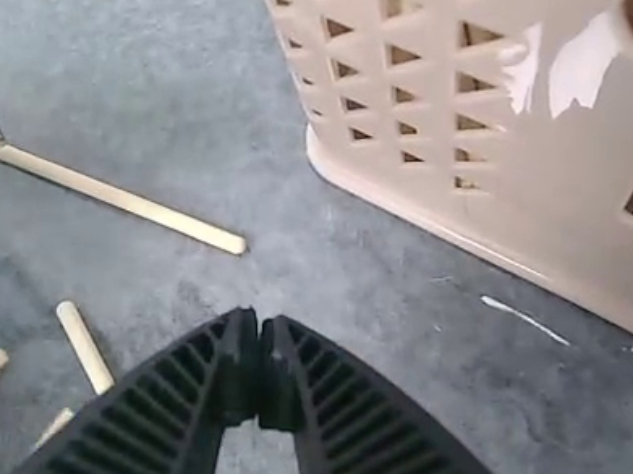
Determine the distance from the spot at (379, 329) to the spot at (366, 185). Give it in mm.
45
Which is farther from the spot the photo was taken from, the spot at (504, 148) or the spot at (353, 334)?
spot at (353, 334)
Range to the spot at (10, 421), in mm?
220
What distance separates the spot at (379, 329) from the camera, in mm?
215
